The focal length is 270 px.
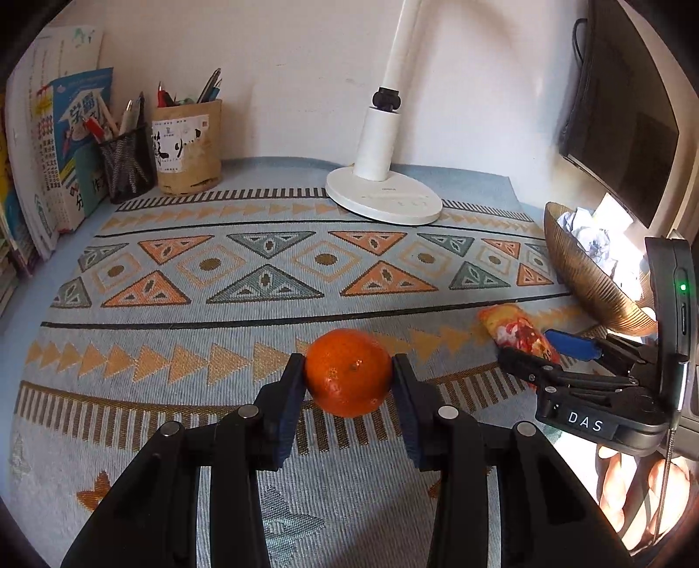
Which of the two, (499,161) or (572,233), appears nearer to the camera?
(572,233)

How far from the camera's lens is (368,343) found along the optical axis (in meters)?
0.108

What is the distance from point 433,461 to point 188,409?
12.6 cm

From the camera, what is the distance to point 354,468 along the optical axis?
0.115 metres

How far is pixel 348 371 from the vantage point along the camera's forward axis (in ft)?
0.324

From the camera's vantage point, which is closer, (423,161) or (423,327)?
(423,327)

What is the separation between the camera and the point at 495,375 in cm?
16.8

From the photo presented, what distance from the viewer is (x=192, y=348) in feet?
0.485

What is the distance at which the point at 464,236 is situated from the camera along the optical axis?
0.311m

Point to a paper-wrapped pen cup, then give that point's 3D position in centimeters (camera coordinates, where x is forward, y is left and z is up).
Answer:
(188, 149), at (24.7, 18.8, 17.0)

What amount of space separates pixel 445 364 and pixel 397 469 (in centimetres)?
8.0

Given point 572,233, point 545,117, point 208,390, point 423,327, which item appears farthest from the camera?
point 545,117

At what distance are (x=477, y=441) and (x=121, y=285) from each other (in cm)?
25.7

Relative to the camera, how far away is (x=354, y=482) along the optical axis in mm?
110

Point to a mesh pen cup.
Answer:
[125, 164]

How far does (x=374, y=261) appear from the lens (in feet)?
0.788

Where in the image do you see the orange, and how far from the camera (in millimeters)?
[348,372], 98 millimeters

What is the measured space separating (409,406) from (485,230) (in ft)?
1.109

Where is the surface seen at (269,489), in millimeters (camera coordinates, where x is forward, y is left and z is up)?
(100, 37, -95)

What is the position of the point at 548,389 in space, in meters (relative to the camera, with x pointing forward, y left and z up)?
(0.105, -0.107, -0.052)

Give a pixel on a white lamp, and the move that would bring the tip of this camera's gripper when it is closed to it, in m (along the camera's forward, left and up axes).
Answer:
(382, 192), offset (0.189, -0.046, 0.159)
